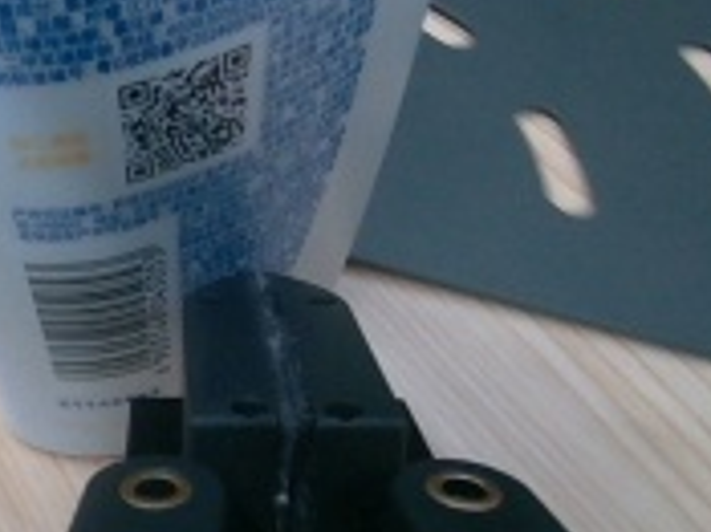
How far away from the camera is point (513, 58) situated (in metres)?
0.192

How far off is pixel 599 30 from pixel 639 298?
0.222 ft

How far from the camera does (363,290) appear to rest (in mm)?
154

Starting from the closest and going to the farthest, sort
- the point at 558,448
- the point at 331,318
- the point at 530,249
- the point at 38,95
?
the point at 38,95 → the point at 331,318 → the point at 558,448 → the point at 530,249

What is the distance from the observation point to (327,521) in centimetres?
7.7

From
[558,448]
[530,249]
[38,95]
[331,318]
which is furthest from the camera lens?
[530,249]

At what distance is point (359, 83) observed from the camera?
85 millimetres

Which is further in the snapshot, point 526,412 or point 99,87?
point 526,412

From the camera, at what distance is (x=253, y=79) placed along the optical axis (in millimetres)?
75

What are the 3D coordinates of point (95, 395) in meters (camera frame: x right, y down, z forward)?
(-0.029, 0.015, 0.096)

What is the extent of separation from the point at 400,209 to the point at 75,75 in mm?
101

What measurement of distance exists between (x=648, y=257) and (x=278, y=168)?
99 mm

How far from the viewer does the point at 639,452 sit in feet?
0.475

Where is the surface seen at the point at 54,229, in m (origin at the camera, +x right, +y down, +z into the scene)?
(-0.026, -0.003, 0.074)

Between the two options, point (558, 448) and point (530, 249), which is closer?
point (558, 448)

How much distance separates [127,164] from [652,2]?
16.4 cm

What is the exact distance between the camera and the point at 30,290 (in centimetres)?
8.0

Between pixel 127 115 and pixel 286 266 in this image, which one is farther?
pixel 286 266

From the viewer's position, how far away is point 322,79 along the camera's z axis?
0.080 meters

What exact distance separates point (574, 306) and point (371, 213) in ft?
0.122

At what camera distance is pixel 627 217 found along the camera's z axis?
0.171 metres

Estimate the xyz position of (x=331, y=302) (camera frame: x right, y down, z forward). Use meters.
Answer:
(-0.003, 0.004, 0.097)
